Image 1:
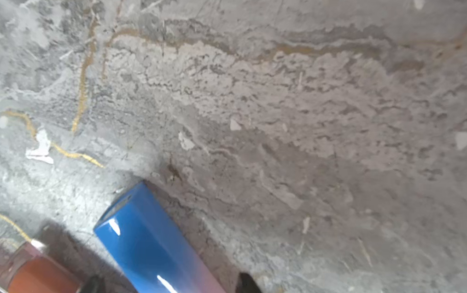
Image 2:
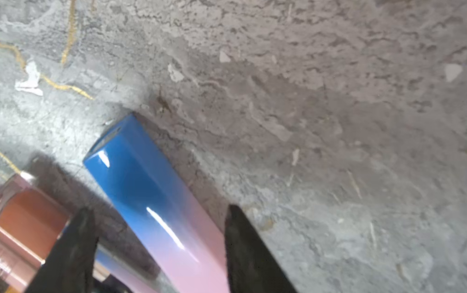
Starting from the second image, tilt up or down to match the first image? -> up
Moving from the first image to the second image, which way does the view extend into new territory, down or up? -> down
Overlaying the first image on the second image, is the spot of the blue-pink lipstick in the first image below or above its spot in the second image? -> below
